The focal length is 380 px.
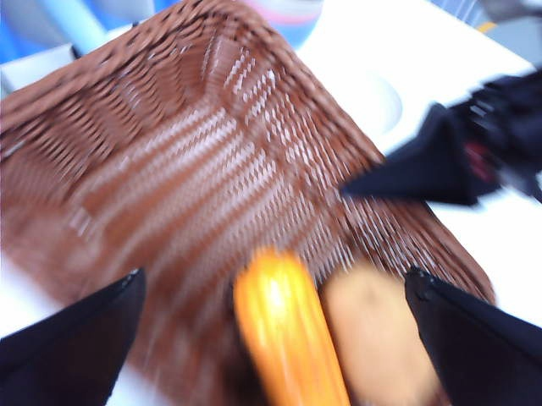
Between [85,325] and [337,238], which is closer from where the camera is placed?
[85,325]

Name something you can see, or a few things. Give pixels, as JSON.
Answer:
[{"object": "potato", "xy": [373, 339]}, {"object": "corn", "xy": [287, 330]}]

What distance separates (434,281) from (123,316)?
8.2 cm

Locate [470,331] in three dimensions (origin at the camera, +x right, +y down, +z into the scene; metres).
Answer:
(0.043, 0.029, 0.087)

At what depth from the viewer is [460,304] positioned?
91mm

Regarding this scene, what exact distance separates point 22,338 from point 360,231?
10.11 inches

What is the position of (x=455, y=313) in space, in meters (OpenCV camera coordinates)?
(0.042, 0.026, 0.092)

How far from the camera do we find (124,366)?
92 mm

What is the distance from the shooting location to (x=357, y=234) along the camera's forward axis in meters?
0.31

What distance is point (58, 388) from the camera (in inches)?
2.73

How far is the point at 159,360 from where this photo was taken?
24.4 cm

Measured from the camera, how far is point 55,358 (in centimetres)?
6.9

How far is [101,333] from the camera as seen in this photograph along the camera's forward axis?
87 mm

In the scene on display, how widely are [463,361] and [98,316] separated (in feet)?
0.26

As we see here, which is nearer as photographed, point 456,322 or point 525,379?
point 525,379

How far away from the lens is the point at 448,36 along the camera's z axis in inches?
30.20

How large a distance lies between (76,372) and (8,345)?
0.01 metres

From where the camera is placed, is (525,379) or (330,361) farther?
(330,361)
